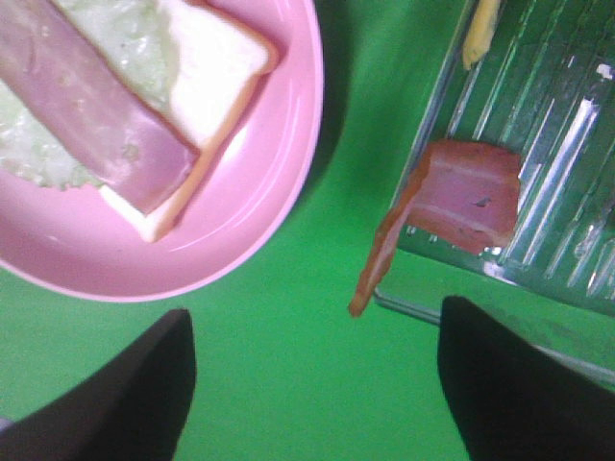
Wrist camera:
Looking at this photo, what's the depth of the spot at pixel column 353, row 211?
~235 mm.
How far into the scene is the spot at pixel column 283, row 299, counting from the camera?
~255 mm.
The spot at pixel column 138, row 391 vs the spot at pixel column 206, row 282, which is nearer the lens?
The spot at pixel column 138, row 391.
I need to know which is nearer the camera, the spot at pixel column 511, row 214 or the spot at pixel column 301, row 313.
The spot at pixel column 511, row 214.
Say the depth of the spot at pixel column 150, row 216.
~228 mm.
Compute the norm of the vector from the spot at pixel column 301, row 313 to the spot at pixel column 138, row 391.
~173 mm.
